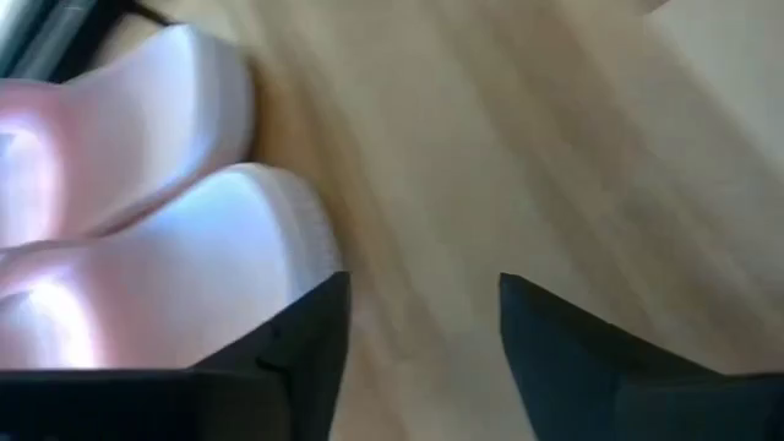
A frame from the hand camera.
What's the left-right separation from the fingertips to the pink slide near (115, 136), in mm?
149 mm to the left

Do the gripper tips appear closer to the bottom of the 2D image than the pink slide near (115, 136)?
yes

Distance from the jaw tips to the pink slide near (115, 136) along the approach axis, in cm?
10.1 cm

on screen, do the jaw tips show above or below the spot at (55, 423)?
above

